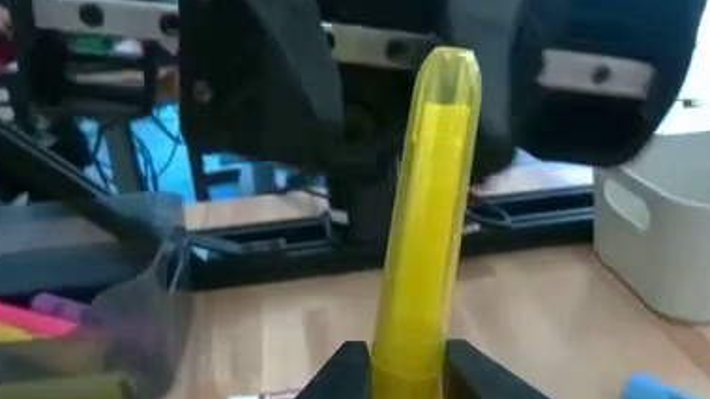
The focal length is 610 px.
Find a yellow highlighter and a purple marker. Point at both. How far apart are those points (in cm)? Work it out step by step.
Yellow highlighter: at (443, 124), depth ≈ 9.5 cm
Purple marker: at (51, 304), depth ≈ 41.2 cm
Difference across the image ≈ 22.6 cm
Depth difference = 41.2 - 9.5 = 31.7 cm
Straight-line distance = √(difference across the image² + depth difference²) = √(22.6² + 31.7²) = 38.9 cm
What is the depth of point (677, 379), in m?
0.330
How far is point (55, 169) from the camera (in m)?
0.405
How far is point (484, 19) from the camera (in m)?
0.143
